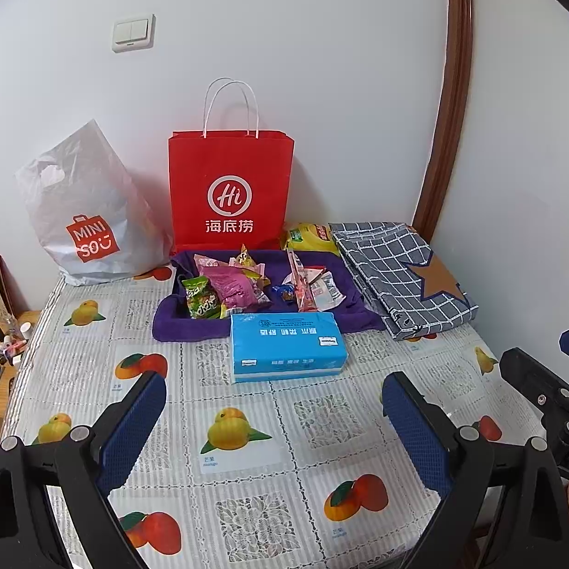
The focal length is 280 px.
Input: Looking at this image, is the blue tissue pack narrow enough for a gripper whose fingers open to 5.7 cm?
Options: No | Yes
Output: No
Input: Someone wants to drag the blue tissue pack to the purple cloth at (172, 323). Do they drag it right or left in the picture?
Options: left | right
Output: left
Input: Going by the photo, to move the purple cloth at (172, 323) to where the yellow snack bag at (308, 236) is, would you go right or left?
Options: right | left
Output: right
